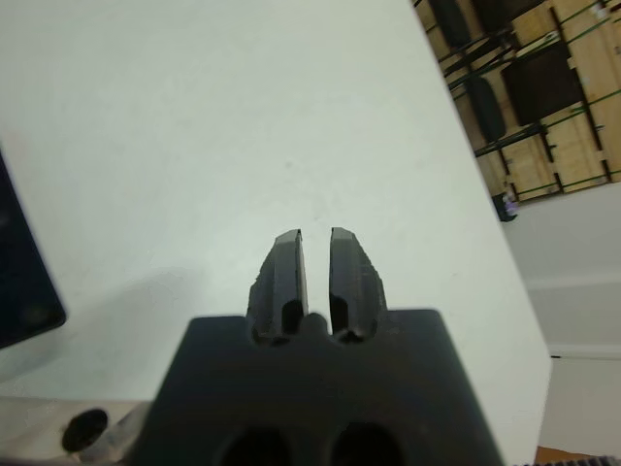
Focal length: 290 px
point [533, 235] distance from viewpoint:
83.9in
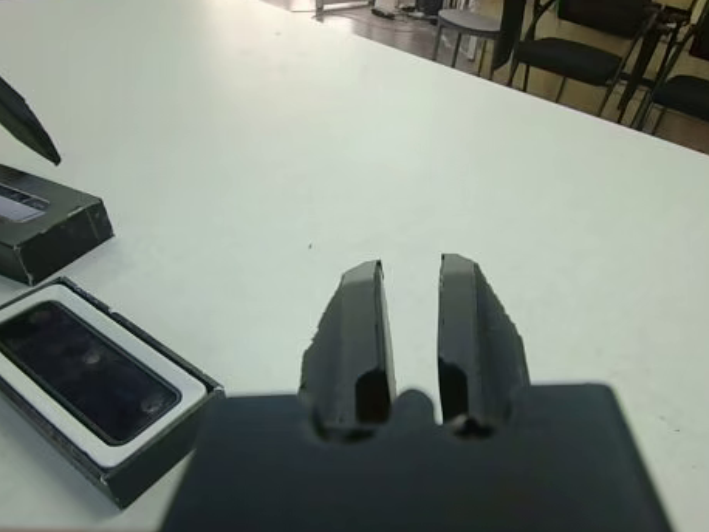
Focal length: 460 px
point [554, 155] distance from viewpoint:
17.8in
